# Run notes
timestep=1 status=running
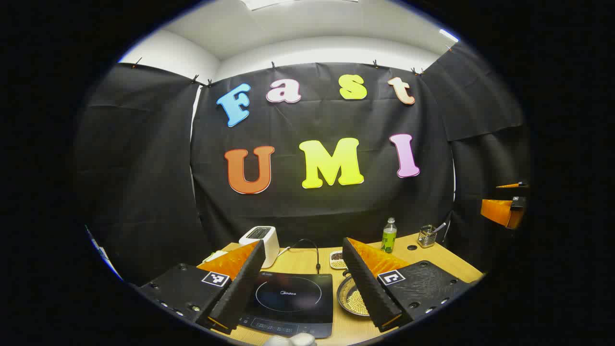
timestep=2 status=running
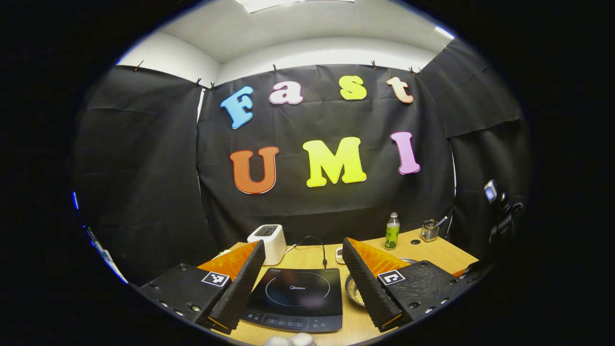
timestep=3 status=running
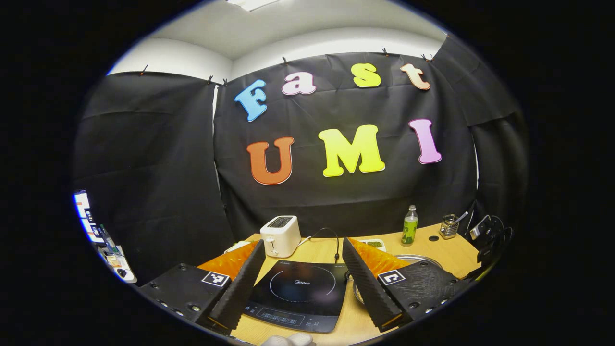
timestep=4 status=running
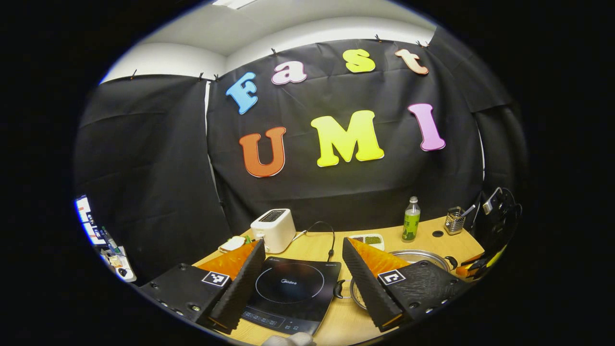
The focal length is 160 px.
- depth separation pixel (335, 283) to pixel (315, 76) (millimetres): 397
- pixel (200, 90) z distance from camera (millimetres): 773
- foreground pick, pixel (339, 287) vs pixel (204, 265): pixel (204, 265)
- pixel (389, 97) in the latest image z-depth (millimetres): 621
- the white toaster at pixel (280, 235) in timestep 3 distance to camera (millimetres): 537
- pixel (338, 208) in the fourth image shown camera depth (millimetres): 735
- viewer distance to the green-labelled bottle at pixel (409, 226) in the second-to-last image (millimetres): 449
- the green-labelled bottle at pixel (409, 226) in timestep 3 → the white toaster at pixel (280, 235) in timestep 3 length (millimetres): 490
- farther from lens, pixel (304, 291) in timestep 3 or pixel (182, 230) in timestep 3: pixel (182, 230) in timestep 3
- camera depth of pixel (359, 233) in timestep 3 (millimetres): 754
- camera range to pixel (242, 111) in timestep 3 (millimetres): 872
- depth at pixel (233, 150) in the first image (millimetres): 799
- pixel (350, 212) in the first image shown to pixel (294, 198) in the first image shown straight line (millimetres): 306
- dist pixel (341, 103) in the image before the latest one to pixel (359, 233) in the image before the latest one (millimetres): 831
